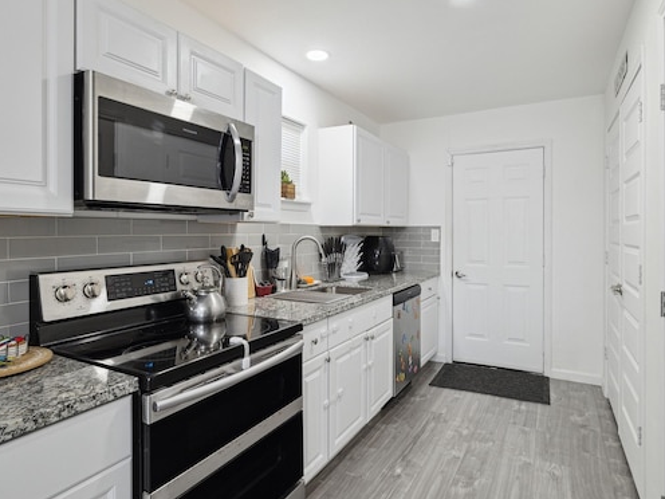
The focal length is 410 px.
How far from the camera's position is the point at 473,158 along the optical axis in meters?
4.05

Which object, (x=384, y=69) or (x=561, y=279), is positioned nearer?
(x=384, y=69)

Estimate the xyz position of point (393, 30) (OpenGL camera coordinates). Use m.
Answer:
(0.36, 1.30, -2.41)

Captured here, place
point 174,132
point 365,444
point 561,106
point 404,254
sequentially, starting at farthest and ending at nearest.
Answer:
point 404,254 → point 561,106 → point 365,444 → point 174,132

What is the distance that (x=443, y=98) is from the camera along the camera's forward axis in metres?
3.65

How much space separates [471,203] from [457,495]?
2.72 meters

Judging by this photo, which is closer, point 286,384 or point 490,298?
point 286,384

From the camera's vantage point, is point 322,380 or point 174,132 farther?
point 322,380

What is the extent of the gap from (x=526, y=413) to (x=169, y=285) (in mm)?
2649

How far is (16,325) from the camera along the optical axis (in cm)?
151

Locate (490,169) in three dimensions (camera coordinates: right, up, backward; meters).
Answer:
(1.55, 0.78, -3.98)

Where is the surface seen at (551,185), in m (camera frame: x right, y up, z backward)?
(2.02, 0.59, -3.72)

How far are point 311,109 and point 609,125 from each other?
2337 mm

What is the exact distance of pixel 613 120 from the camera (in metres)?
2.87

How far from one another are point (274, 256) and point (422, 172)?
7.33 ft

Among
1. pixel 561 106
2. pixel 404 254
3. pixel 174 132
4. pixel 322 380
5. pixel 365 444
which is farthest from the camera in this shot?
pixel 404 254

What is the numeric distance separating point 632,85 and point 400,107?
2.07 metres

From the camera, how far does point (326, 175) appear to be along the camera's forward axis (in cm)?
339

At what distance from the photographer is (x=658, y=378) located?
5.37 ft

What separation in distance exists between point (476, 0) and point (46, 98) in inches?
77.8

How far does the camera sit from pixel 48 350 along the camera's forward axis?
1.43 m

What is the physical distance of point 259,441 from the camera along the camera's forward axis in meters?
1.62

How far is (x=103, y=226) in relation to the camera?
5.92 feet
